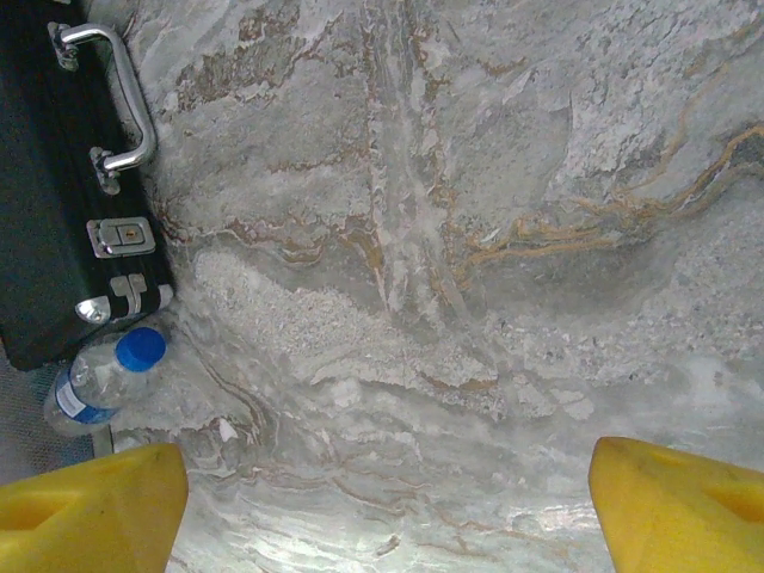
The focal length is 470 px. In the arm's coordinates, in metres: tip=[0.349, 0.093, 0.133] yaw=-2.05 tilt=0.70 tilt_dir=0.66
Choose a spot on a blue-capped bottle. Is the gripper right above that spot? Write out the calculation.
Blue-capped bottle: at (108, 376)
Where the gripper would land: (566, 334)
Offset right in the image ~ -0.320 m
Offset up in the image ~ -0.071 m
Image right, in the arm's axes = (cos(yaw), sin(yaw)) = (cos(-2.05), sin(-2.05)) = (-0.461, -0.887)
Image up, in the arm's axes = (-sin(yaw), cos(yaw)) = (0.887, -0.461)
Move = offset right * image right + offset up * image up = -0.320 * (-0.461, -0.887) + (-0.071) * (0.887, -0.461) = (0.085, 0.317) m
New position = tip + move = (0.349, 0.093) + (0.085, 0.317) = (0.434, 0.410) m
Length of the move = sqrt(0.085**2 + 0.317**2) = 0.328 m
Lined up (within 0.02 m)? 0.328 >= 0.02, so no
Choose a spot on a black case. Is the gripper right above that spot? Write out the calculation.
Black case: at (67, 263)
Where the gripper would land: (566, 334)
Offset right in the image ~ -0.298 m
Offset up in the image ~ 0.020 m
Image right, in the arm's axes = (cos(yaw), sin(yaw)) = (cos(-2.05), sin(-2.05)) = (-0.461, -0.887)
Image up, in the arm's axes = (-sin(yaw), cos(yaw)) = (0.887, -0.461)
Move = offset right * image right + offset up * image up = -0.298 * (-0.461, -0.887) + 0.020 * (0.887, -0.461) = (0.155, 0.255) m
New position = tip + move = (0.349, 0.093) + (0.155, 0.255) = (0.504, 0.348) m
Length of the move = sqrt(0.155**2 + 0.255**2) = 0.298 m
Lined up (within 0.02 m)? 0.298 >= 0.02, so no
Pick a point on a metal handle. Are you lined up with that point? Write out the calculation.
Metal handle: at (67, 38)
Where the gripper would land: (566, 334)
Offset right in the image ~ -0.332 m
Offset up in the image ~ 0.172 m
Image right, in the arm's axes = (cos(yaw), sin(yaw)) = (cos(-2.05), sin(-2.05)) = (-0.461, -0.887)
Image up, in the arm's axes = (-sin(yaw), cos(yaw)) = (0.887, -0.461)
Move = offset right * image right + offset up * image up = -0.332 * (-0.461, -0.887) + 0.172 * (0.887, -0.461) = (0.306, 0.215) m
New position = tip + move = (0.349, 0.093) + (0.306, 0.215) = (0.655, 0.308) m
Length of the move = sqrt(0.306**2 + 0.215**2) = 0.374 m
Lined up (within 0.02 m)? 0.374 >= 0.02, so no
